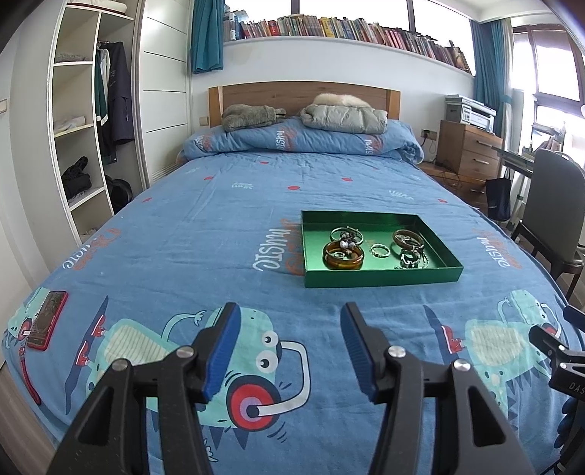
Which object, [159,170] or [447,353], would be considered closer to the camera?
[447,353]

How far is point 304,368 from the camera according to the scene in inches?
9.74

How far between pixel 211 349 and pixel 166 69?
195.8 centimetres

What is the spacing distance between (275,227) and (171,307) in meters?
0.289

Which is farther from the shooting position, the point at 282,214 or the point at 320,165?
the point at 320,165

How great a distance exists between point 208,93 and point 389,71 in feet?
4.973

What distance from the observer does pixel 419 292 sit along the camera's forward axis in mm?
342

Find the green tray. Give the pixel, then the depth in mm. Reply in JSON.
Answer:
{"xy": [382, 280], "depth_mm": 351}

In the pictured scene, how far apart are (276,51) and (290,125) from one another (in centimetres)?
82.9

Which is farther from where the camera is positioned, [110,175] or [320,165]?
[110,175]

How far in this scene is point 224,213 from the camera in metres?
0.601

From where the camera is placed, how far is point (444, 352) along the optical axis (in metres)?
0.242

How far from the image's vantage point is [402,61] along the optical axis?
1397mm

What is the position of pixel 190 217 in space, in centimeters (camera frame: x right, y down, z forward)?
(-27.7, -5.5, 58.8)

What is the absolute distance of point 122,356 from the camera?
234 millimetres

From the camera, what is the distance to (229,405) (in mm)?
203

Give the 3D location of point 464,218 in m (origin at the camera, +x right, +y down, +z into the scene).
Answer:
(0.568, -0.067, 0.616)

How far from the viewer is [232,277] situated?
0.380 metres

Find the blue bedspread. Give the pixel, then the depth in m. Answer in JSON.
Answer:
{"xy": [218, 225], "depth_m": 0.540}

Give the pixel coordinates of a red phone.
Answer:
(48, 320)
